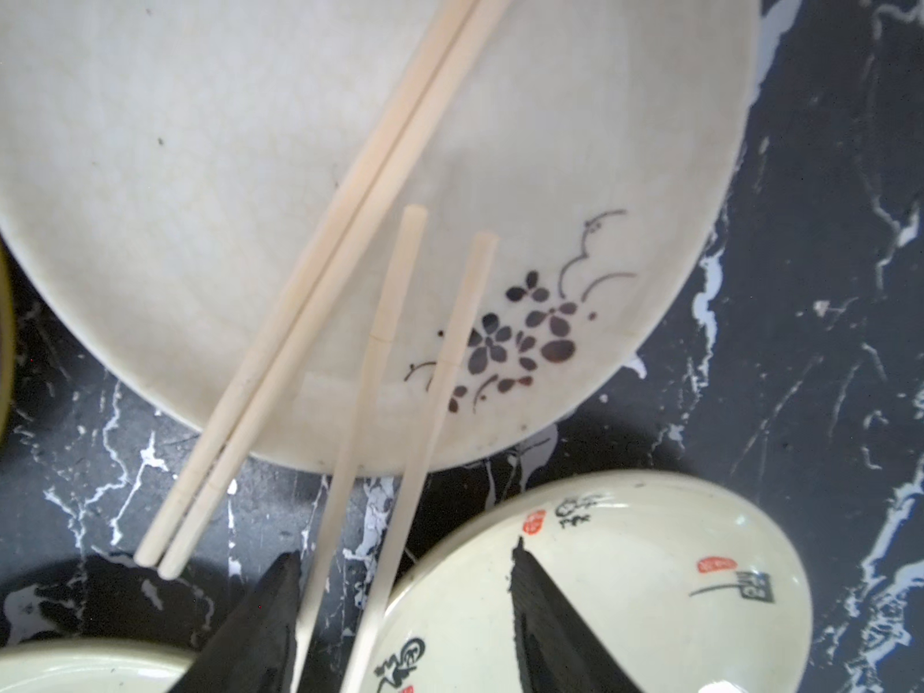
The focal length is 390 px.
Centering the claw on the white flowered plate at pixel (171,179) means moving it 57 mm left and 81 mm up.
